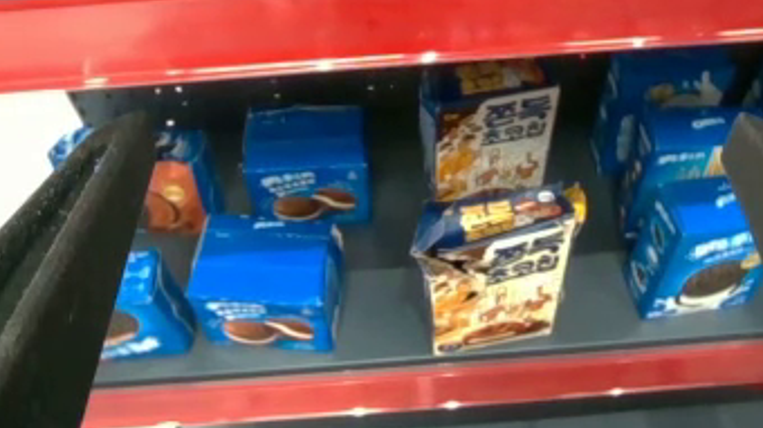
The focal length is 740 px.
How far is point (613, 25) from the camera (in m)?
0.300
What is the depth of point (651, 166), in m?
0.585
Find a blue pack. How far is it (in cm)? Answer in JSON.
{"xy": [263, 290], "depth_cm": 55.6}
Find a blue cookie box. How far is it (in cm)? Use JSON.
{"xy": [149, 294], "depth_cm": 55.5}
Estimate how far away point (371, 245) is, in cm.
66.7
